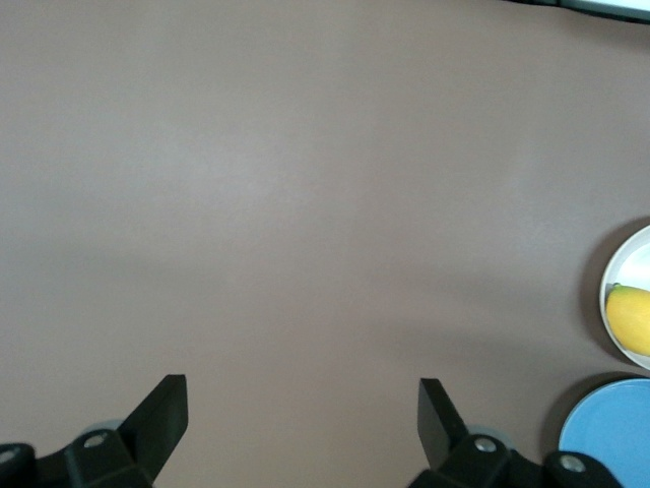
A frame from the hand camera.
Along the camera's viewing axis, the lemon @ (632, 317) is 45.4 centimeters out.
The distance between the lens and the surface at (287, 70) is 51.5 centimeters.
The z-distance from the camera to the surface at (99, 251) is 54.4 centimeters.
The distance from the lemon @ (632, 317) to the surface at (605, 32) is 35.3 centimeters.
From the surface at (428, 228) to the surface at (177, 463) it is 48.1 centimeters.
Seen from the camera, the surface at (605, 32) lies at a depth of 48.9 centimeters.
